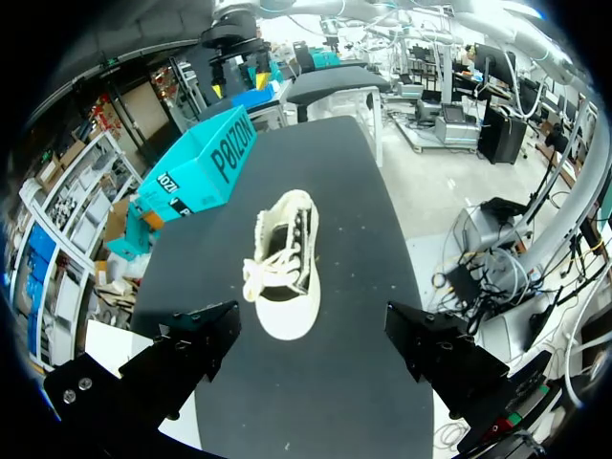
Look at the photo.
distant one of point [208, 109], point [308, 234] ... point [208, 109]
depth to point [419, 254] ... 95.6 cm
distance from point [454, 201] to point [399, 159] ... 62.2 cm
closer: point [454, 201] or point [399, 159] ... point [454, 201]
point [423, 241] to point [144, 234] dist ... 216.8 cm
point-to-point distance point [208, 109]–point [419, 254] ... 194.1 cm
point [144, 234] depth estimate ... 138.4 cm
